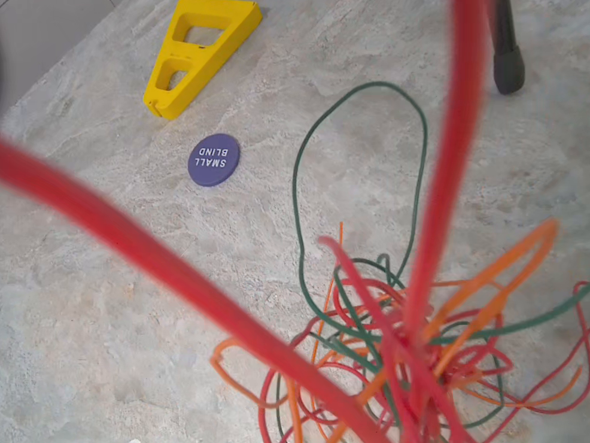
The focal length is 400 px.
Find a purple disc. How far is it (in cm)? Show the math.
Location: (215, 160)
Edge pixels: (196, 182), (232, 137)
Size in the image = sqrt((232 - 196)**2 + (182 - 137)**2) = 58 px
True size ~ 4.9 cm
Distance from the camera = focal length * true size / size in the image = 400 * 4.9 / 58 = 33.8 cm
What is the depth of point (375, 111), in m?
0.321
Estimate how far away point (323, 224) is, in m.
0.302
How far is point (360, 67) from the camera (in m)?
0.341
